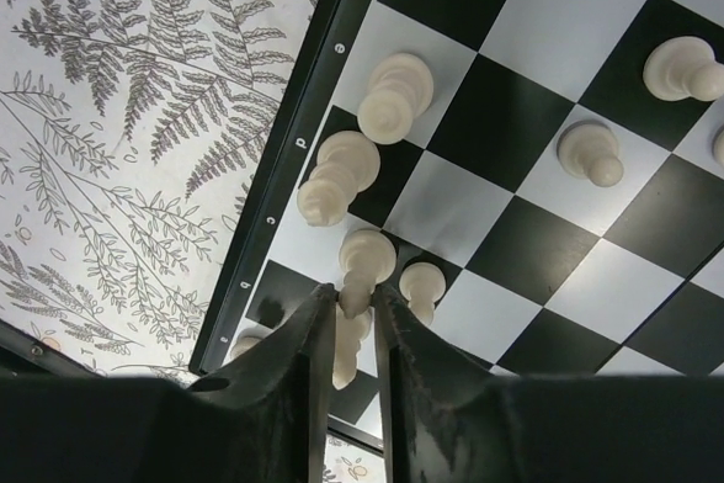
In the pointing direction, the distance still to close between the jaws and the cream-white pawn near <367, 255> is 0.018 m.
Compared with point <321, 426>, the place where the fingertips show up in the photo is higher.
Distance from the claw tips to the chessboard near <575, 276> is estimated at 0.076 m.
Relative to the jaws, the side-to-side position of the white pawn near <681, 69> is 0.084 m right.
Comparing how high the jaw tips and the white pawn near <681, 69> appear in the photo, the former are lower.
